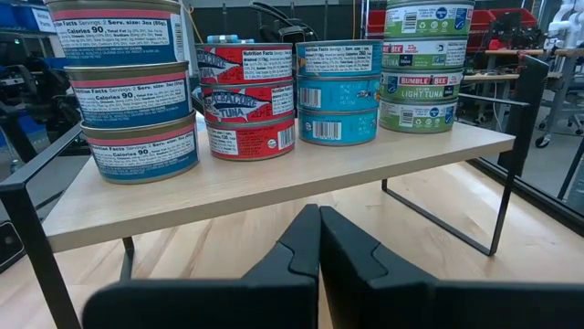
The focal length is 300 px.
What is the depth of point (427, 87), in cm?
29.5
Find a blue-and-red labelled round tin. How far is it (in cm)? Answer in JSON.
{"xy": [114, 32], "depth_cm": 18.4}
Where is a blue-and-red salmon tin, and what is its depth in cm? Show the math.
Position in the image: (335, 58)
Edge pixels: (298, 59), (381, 57)
Span in the image = sqrt((381 - 298)**2 + (59 - 57)**2) = 83 px
Actual span ~ 7.6 cm
Distance = focal length * actual span / span in the image = 300 * 7.6 / 83 = 27.5 cm
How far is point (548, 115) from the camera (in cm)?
329.6
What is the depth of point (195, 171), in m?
0.241
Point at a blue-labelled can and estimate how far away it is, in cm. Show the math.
Position in the image: (329, 128)
Edge pixels: (338, 111), (338, 145)
Span in the image = 145 - 111 = 34 px
Actual span ~ 3.2 cm
Distance = focal length * actual span / span in the image = 300 * 3.2 / 34 = 28.2 cm
